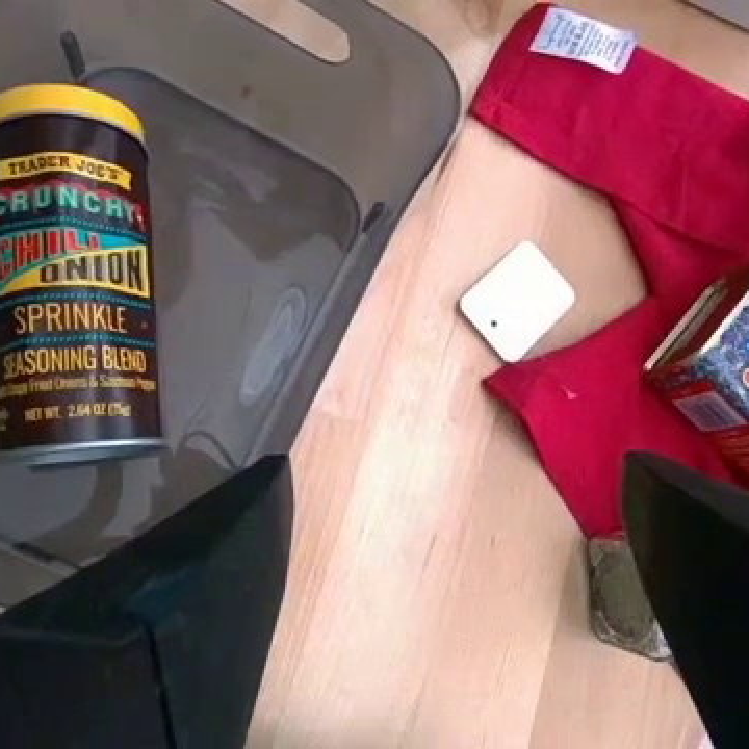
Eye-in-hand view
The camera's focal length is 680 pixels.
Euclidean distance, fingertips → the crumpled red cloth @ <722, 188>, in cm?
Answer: 26.8cm, roughly.
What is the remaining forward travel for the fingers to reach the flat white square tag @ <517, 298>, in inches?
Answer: Still 7.4in.
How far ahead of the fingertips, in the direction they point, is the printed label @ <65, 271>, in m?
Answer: Roughly 0.092m.
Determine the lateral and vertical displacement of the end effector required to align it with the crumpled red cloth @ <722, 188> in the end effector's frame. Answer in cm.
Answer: The in-plane displacement from the gripper axis to the crumpled red cloth @ <722, 188> amounts to 14.4cm to the right and 2.8cm up.
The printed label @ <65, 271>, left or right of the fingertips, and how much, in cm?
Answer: 10.2cm to the left to line up with the printed label @ <65, 271>.
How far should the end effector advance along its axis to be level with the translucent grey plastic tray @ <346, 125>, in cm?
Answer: The translucent grey plastic tray @ <346, 125> is 21.0cm ahead.
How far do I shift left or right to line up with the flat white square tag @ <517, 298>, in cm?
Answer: It's 4.4cm to the right.
